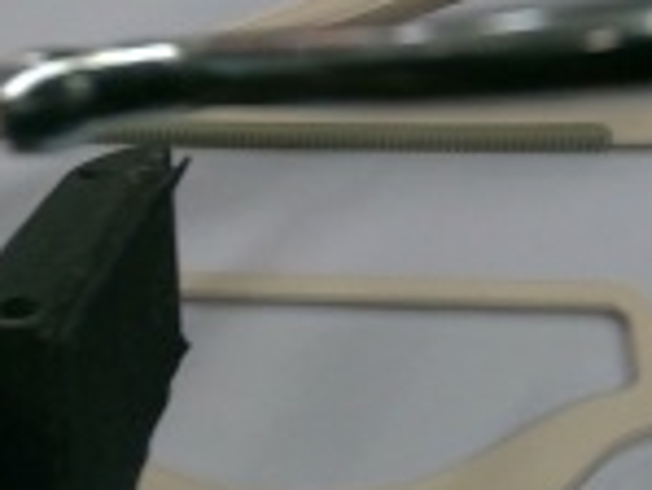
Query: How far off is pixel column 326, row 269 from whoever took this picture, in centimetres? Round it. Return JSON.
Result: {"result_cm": 23}
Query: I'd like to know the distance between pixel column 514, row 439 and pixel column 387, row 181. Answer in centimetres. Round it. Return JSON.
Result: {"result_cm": 8}
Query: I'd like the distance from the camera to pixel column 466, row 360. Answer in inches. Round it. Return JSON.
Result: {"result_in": 8}
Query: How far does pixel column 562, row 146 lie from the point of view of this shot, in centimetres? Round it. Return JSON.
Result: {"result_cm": 24}
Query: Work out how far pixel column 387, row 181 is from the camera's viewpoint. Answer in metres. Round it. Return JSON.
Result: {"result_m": 0.24}
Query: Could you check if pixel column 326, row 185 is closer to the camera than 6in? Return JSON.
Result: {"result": false}
